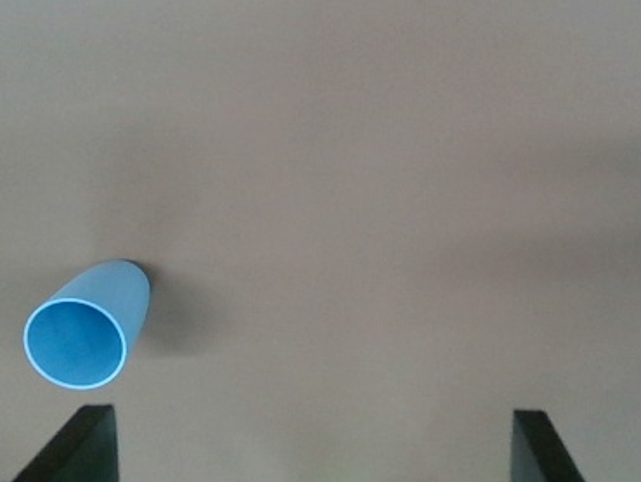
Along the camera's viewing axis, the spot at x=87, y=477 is 14 centimeters out.
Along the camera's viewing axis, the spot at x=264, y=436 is 68 centimeters out.
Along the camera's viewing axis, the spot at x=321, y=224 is 59 centimeters out.
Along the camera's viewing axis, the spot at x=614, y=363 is 63 centimeters out.
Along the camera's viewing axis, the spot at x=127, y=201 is 60 centimeters out.
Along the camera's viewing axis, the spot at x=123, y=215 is 60 centimeters out.
